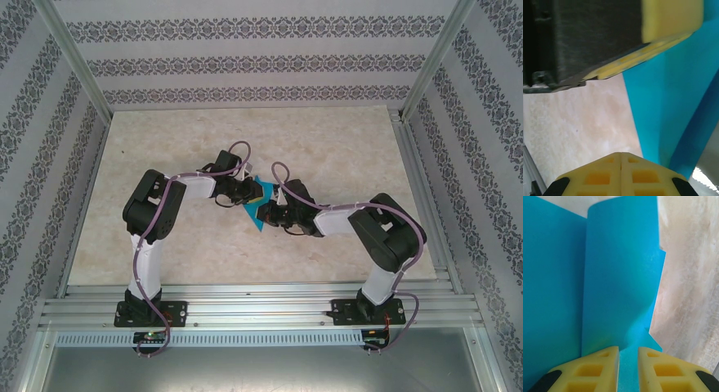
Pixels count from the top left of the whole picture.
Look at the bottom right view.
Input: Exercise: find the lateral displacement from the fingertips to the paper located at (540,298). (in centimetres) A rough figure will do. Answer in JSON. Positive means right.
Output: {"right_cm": -3}
